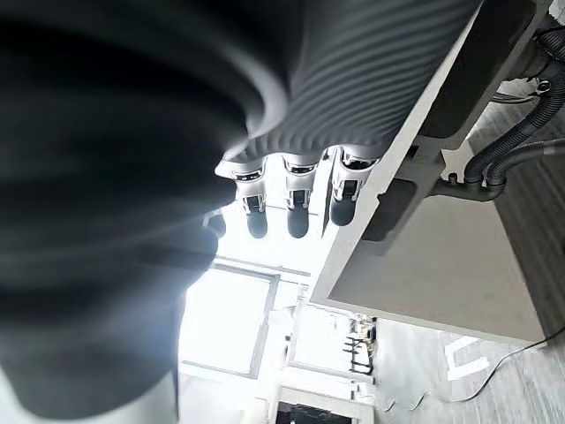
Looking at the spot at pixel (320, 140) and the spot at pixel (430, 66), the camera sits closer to the spot at pixel (430, 66).
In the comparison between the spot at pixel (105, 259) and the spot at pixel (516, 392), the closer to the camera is the spot at pixel (105, 259).
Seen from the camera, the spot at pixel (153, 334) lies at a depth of 0.070 m.
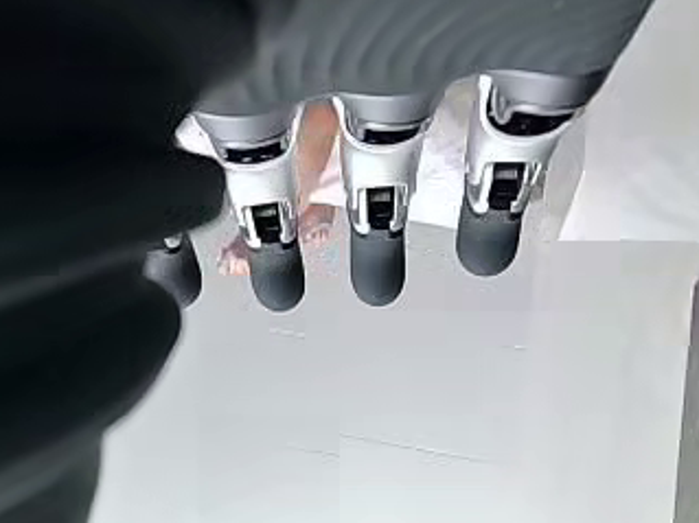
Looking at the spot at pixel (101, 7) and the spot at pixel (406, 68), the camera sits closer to the spot at pixel (101, 7).
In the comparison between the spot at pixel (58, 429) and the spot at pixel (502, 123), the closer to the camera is the spot at pixel (58, 429).
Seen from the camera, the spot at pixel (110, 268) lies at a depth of 0.064 m.
